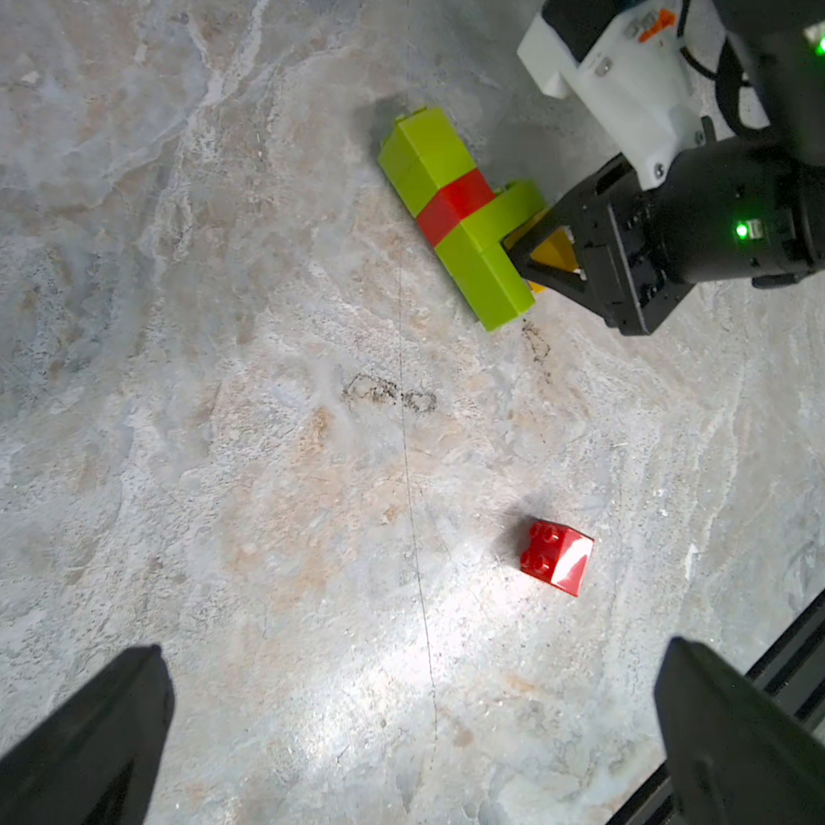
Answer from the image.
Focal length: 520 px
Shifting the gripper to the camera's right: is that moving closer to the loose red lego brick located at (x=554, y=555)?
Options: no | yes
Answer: yes
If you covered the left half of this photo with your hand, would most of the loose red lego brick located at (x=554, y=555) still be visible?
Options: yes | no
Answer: yes
